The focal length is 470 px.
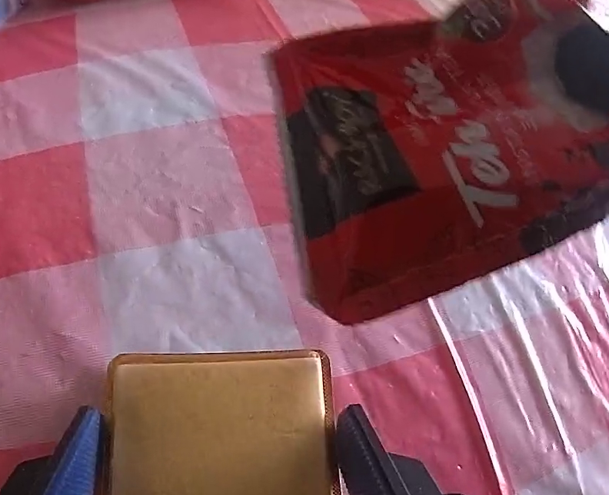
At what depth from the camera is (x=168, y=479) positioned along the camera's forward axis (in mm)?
99

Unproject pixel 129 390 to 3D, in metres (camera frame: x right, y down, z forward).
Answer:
(-0.044, 0.036, 0.111)

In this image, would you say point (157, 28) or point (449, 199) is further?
point (157, 28)

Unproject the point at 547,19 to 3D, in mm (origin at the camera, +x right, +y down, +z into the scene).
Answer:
(59, -54, 92)

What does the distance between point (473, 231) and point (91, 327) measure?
110 millimetres

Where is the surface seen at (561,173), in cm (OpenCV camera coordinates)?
(5.4, -1.6, 8.7)

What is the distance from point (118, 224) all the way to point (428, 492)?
0.417ft

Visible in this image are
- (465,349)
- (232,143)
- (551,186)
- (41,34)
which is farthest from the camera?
(41,34)

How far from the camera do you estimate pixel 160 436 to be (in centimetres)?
10.5

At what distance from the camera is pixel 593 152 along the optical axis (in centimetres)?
8.7

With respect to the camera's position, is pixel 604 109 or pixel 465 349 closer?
pixel 604 109

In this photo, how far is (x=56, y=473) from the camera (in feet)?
0.249

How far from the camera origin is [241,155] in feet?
0.595

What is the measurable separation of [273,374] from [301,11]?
8.62 inches

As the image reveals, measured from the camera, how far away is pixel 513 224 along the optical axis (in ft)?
0.286

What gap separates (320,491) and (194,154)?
12.8 cm

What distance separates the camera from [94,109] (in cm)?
18.2

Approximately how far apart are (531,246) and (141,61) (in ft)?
0.622

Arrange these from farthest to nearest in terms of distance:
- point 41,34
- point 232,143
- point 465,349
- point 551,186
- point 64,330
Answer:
point 41,34 > point 232,143 > point 465,349 > point 64,330 > point 551,186

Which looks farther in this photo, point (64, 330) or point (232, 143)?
point (232, 143)

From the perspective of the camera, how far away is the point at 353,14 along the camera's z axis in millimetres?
266

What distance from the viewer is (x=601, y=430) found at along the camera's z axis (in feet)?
0.493

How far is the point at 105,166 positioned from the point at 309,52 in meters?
0.092
